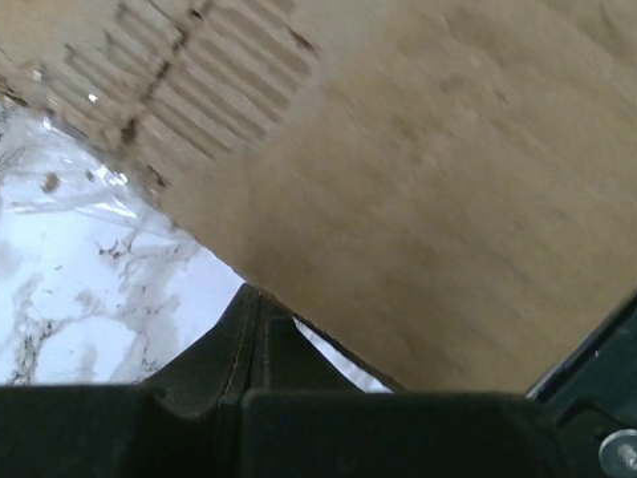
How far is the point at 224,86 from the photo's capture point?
0.097m

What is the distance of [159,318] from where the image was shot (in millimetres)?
318

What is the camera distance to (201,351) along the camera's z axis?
0.307 feet

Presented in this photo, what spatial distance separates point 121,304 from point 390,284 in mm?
260

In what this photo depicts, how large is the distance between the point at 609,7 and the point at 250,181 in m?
0.068

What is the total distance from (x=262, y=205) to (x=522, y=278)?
5.0 cm

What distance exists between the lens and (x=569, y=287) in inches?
3.83

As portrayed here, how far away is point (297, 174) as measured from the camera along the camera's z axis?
0.324 ft

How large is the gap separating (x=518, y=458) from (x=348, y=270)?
0.071 metres

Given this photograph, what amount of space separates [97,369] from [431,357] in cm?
28.9

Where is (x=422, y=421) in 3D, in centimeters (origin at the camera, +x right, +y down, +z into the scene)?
(0.6, 1.1, 3.3)

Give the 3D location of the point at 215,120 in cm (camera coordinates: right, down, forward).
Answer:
(-2.0, -2.3, 9.9)

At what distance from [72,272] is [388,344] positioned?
275mm

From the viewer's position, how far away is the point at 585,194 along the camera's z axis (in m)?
0.094

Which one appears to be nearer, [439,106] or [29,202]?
[439,106]

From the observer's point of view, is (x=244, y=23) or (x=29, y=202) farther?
(x=29, y=202)

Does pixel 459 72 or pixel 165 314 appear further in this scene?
pixel 165 314

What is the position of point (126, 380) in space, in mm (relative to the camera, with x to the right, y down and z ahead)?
(-124, 91, 329)

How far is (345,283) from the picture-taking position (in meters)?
0.102

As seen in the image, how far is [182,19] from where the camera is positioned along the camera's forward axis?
95 mm

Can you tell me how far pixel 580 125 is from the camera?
0.091 meters
